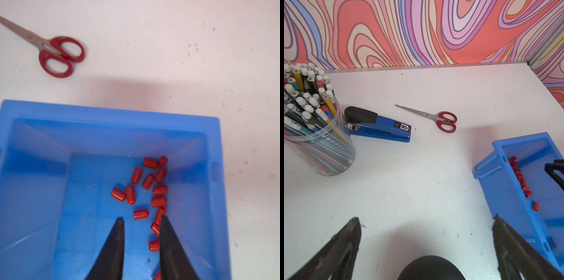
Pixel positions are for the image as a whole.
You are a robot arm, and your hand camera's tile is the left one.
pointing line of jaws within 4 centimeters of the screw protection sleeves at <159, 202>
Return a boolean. false
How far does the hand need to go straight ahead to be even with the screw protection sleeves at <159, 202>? about 3.2 inches
